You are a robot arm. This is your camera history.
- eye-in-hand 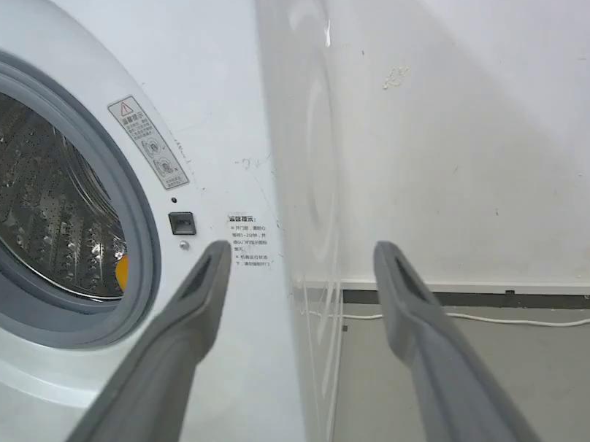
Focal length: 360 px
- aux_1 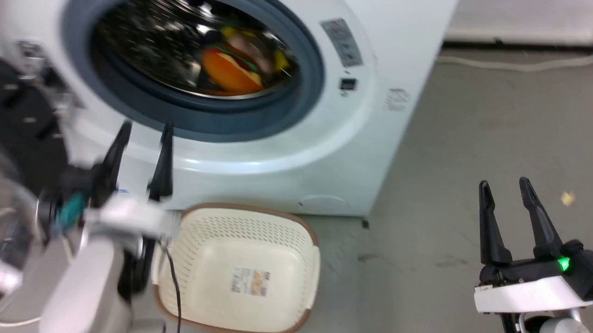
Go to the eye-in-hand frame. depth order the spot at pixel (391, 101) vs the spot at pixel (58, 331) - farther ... spot at pixel (391, 101)
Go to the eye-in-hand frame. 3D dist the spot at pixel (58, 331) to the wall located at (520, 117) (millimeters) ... 836
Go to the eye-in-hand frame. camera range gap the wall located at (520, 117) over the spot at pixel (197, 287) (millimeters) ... 595
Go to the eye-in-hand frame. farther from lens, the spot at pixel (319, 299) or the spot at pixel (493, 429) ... spot at pixel (319, 299)
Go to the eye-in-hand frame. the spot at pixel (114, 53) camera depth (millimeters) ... 250
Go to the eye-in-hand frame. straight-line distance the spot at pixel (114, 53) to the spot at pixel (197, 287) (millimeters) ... 232
